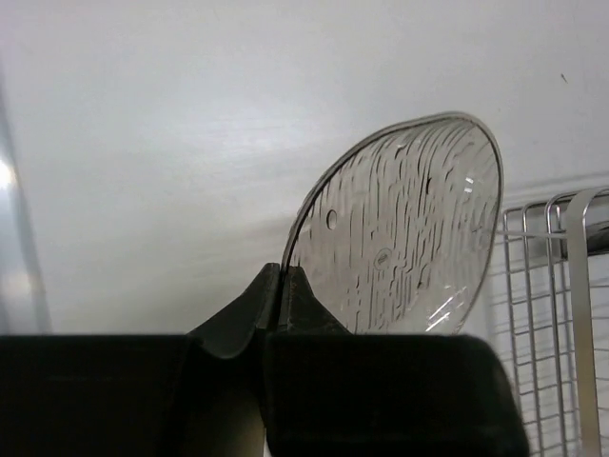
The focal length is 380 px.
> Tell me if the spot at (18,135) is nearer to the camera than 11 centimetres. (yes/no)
No.
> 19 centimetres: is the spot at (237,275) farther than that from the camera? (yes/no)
Yes.
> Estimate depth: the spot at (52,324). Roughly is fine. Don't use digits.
Twenty-eight centimetres.
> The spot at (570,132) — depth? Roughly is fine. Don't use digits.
Thirty-nine centimetres.
